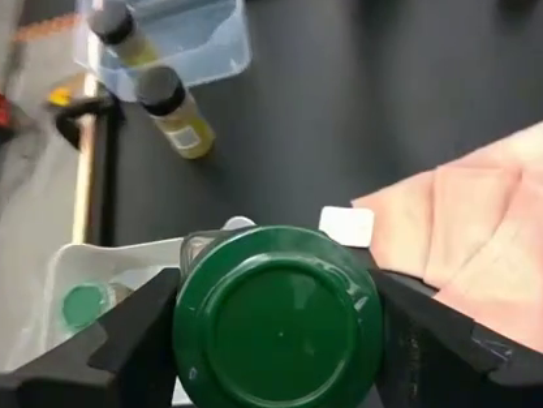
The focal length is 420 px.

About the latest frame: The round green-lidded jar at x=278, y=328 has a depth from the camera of 8.2 centimetres.
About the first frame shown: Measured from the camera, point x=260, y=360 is 8.1 centimetres away.
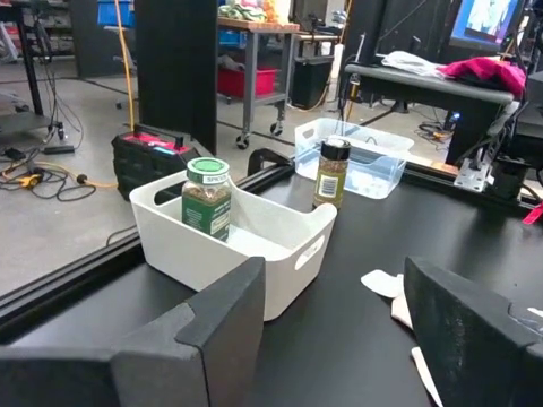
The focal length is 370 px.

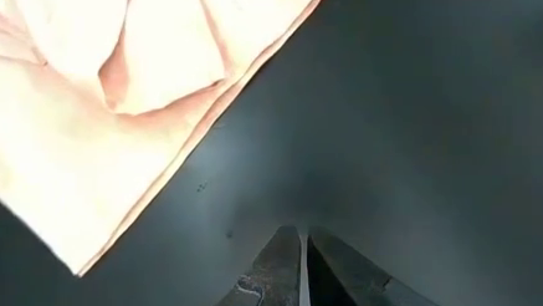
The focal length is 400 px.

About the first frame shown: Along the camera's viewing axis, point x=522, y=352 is 6.6 centimetres out.
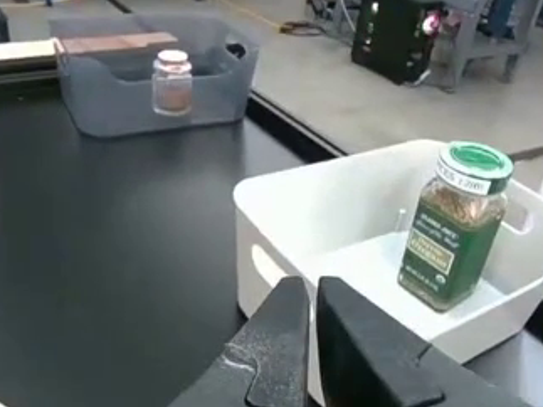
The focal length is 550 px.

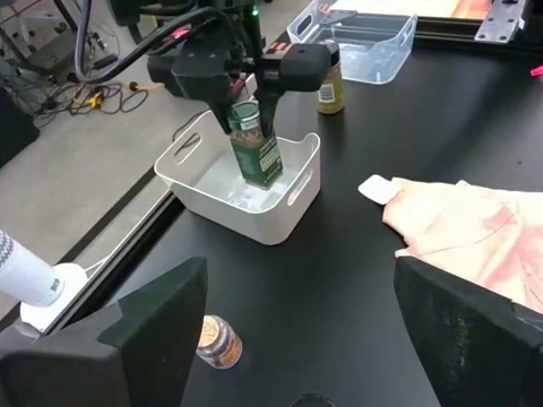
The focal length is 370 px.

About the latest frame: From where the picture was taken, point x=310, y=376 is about 36.0 centimetres away.
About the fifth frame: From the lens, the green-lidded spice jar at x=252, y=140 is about 42.6 centimetres away.
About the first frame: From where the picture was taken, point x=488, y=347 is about 6.7 centimetres away.
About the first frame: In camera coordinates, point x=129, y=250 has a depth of 38.0 centimetres.
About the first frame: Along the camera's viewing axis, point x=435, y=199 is 38.4 centimetres out.
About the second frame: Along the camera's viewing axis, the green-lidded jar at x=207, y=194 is 39.8 centimetres out.
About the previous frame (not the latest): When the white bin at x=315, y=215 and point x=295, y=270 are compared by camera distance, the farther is the white bin at x=315, y=215.
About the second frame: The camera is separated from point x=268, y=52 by 332.7 centimetres.
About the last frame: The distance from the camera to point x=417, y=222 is 43.1 centimetres.
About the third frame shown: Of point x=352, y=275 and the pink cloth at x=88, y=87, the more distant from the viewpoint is the pink cloth at x=88, y=87.
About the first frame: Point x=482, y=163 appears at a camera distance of 39.5 centimetres.
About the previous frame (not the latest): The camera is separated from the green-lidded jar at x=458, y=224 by 33.7 centimetres.
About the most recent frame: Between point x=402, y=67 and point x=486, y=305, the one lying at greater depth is point x=402, y=67.
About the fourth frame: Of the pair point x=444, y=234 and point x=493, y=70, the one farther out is point x=493, y=70.
